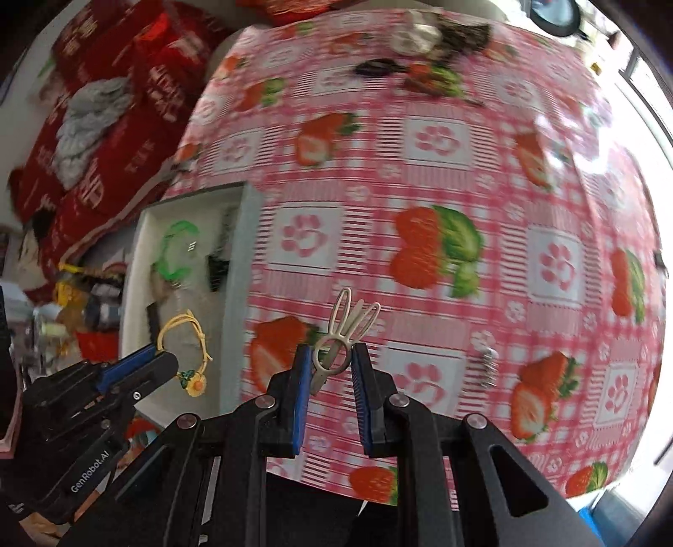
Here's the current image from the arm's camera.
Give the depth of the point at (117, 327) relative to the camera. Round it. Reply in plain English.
Seen from the camera, the point at (117, 327) lies at a depth of 55 cm.
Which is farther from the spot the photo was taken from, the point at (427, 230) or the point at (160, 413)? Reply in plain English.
When the point at (427, 230) and the point at (160, 413) are compared by camera distance, the farther is the point at (160, 413).
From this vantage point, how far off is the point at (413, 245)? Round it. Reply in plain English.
The distance between the lens and the point at (413, 245) is 22 cm.
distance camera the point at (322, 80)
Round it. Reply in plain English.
Relative to the camera, the point at (322, 80) sits at a depth of 28 cm.
